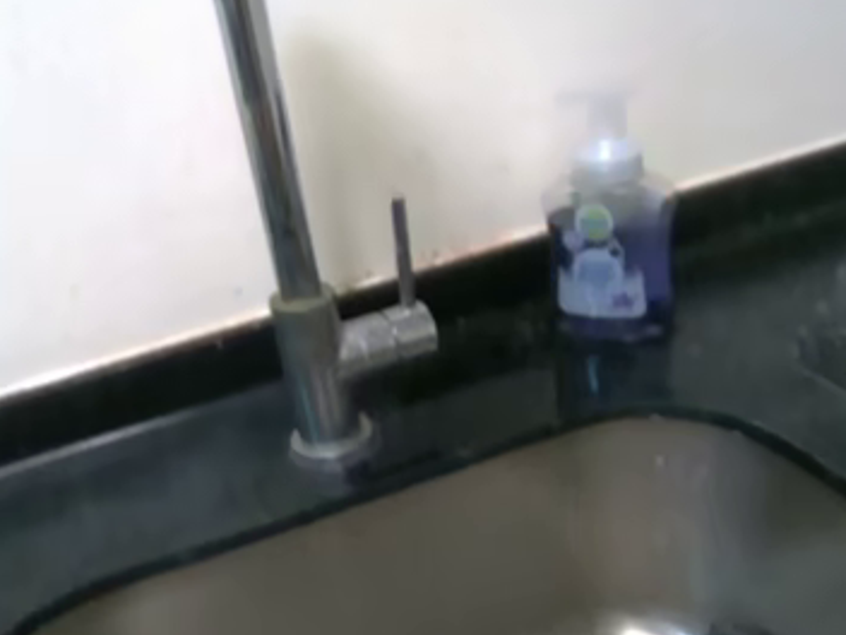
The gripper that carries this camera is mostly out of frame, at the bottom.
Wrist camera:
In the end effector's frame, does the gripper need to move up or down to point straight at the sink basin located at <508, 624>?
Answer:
Move down.
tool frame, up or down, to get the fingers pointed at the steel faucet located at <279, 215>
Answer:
Move down.
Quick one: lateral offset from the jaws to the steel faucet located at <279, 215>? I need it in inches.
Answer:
0.9 inches left, roughly.
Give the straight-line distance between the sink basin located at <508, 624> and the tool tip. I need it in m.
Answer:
0.402 meters.
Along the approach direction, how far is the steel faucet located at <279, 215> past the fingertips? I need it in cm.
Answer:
Close to 34.3 centimeters.
